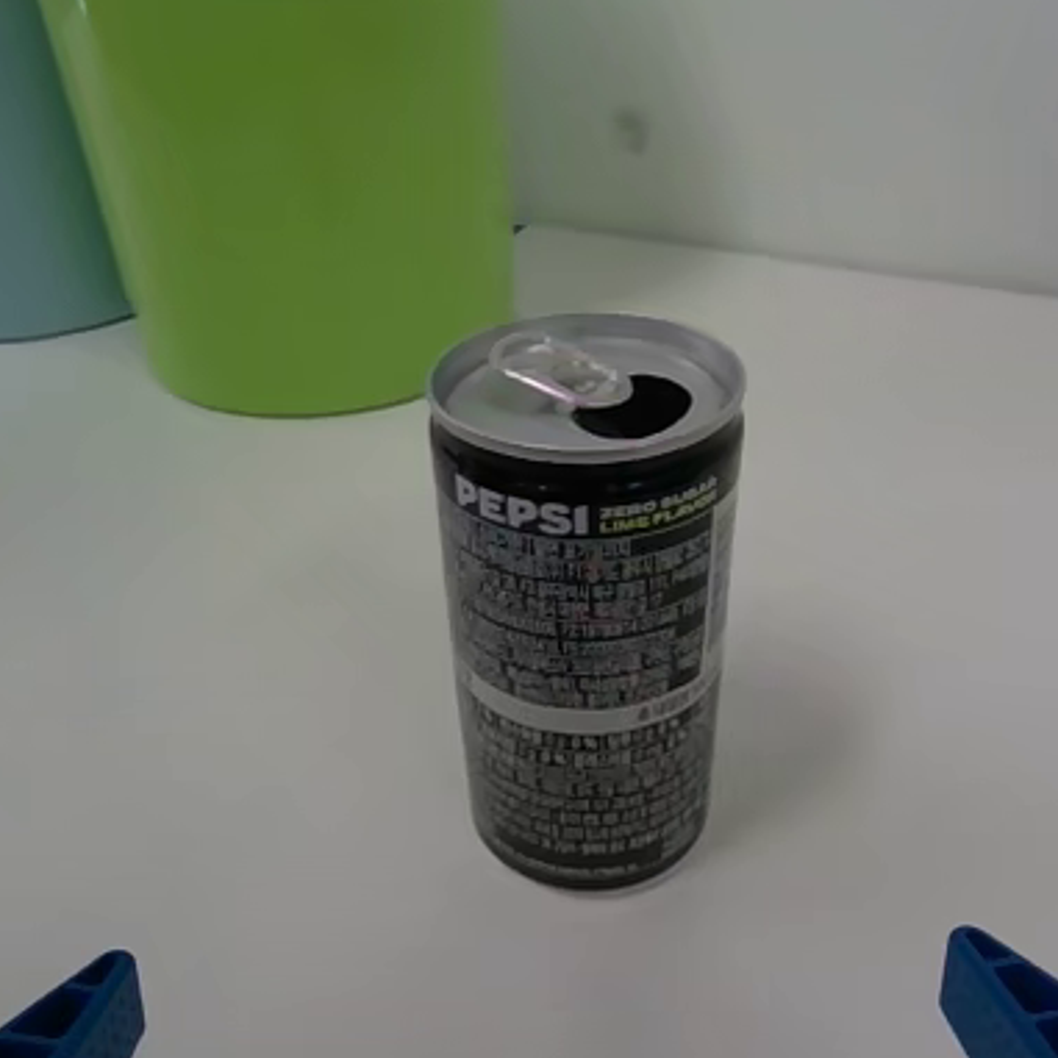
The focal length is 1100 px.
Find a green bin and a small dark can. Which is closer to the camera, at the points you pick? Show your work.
Green bin: at (298, 73), depth: about 32.3 cm
Small dark can: at (587, 615), depth: about 17.7 cm
Compare the depths: 17.7 < 32.3
Closer: small dark can
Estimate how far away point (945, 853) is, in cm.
22.8
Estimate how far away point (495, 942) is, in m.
0.215
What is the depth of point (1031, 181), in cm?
43.6
